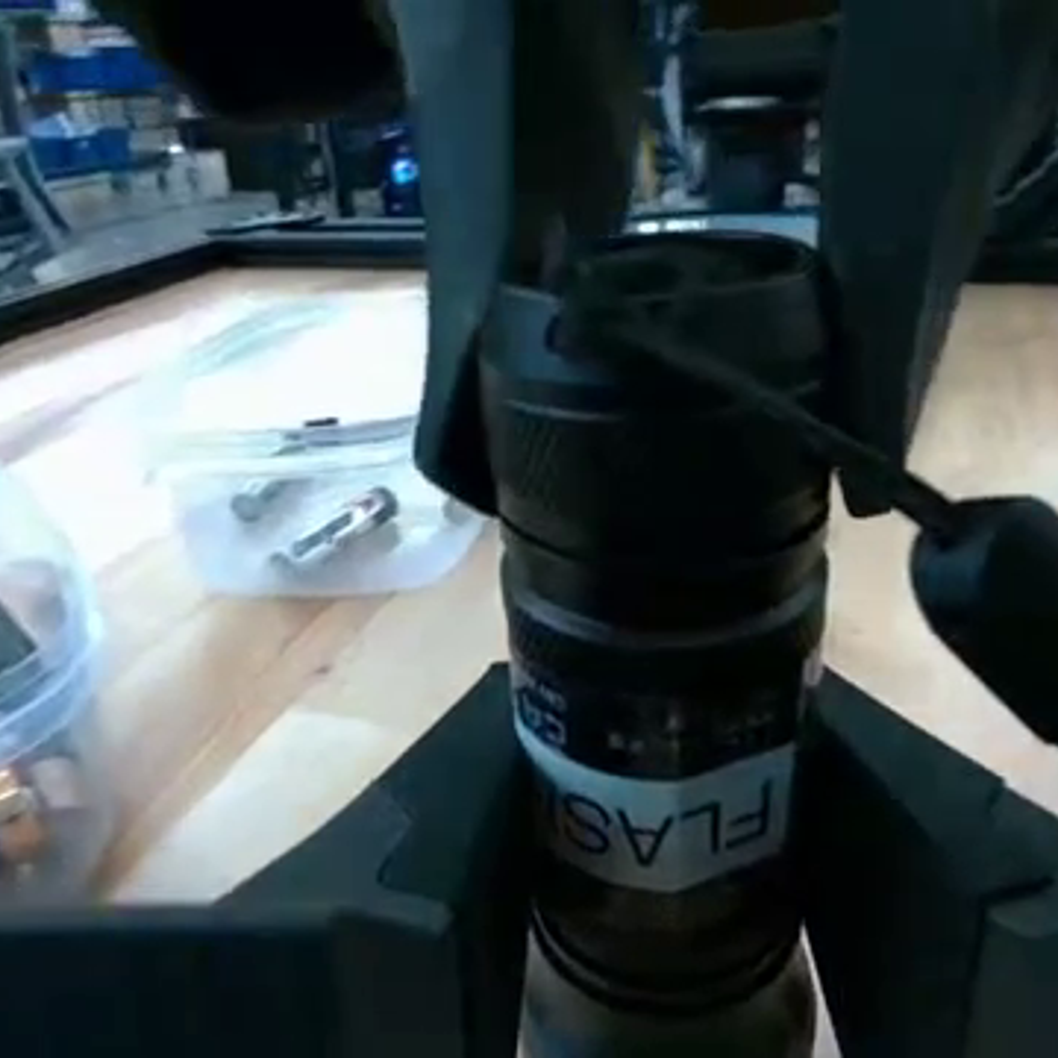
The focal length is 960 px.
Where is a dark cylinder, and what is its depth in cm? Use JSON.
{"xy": [662, 495], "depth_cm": 6.8}
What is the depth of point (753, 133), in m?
0.531
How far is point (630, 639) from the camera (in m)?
0.073
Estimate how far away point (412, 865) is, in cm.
6.3
